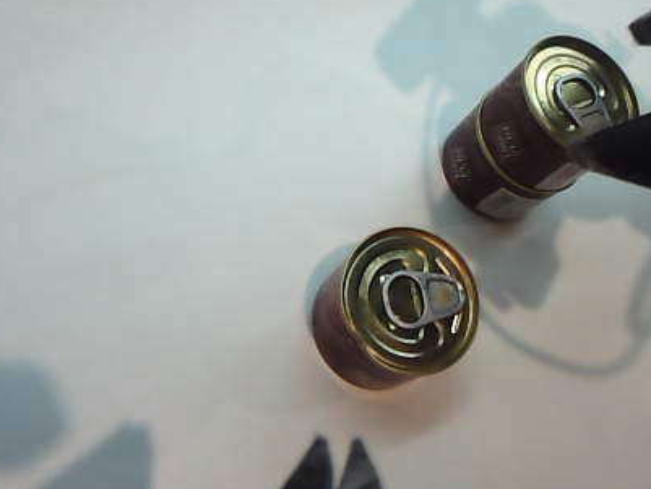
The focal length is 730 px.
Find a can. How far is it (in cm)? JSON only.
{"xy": [396, 312], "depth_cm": 25.6}
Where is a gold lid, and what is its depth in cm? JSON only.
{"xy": [580, 93], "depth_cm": 27.9}
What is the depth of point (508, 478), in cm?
28.7
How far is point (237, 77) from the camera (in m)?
0.312
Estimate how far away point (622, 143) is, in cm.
24.2
